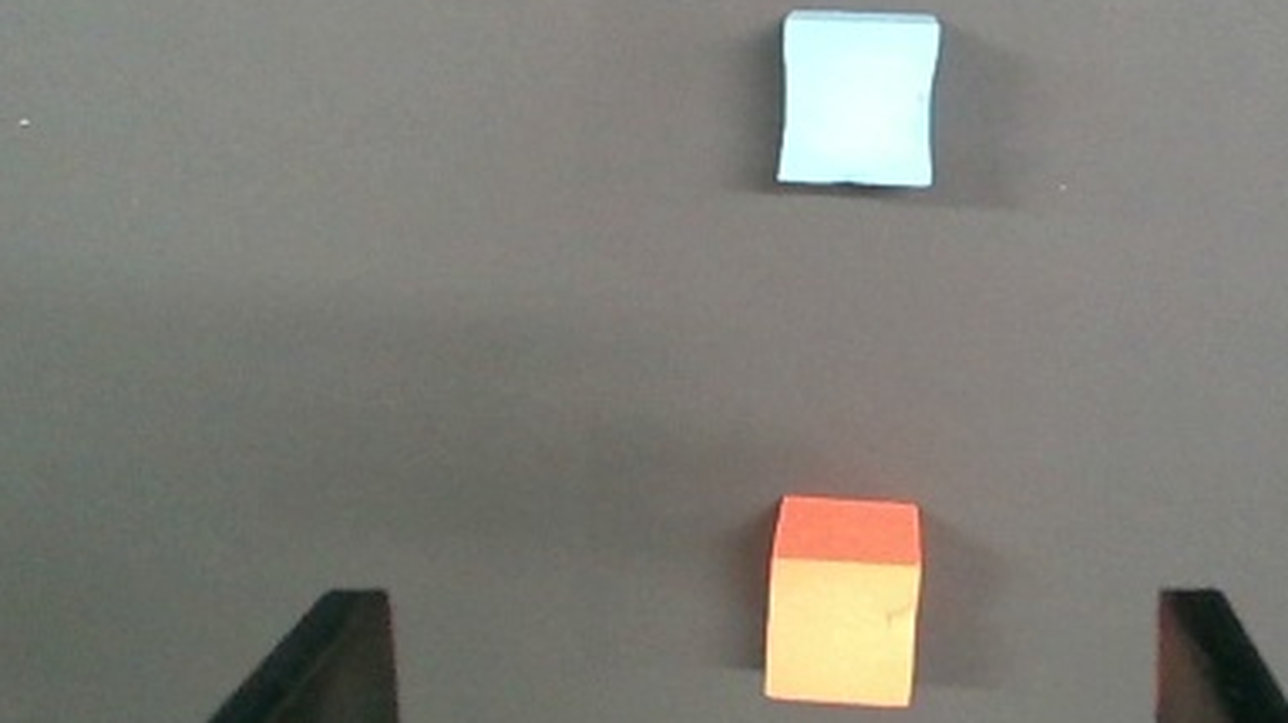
Give me the width of the orange block, please. Roughly is fine.
Maybe 6 cm.
So how far away from us is the orange block in this picture? Roughly is fine.
About 53 cm.
